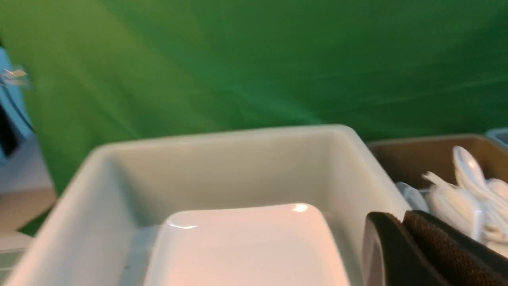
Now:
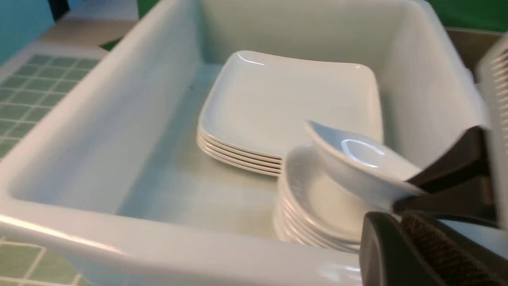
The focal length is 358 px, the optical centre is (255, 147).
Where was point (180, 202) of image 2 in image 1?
out of view
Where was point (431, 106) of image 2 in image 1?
hidden
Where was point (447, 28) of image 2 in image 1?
[377, 144]
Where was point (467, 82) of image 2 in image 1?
hidden
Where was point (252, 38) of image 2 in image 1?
[185, 192]
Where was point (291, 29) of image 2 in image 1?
[224, 177]
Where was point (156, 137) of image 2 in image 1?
out of view
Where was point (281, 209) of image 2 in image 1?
out of view
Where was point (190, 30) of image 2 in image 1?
[114, 203]
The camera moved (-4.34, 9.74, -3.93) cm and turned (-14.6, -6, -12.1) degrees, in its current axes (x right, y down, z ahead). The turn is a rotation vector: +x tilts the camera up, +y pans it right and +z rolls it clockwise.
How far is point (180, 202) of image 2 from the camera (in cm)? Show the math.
In image 1: out of view, so can't triangulate
Depth by eye ~ 42.6 cm
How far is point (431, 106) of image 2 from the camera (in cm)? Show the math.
In image 1: hidden, so can't triangulate
Depth by eye ~ 43.2 cm
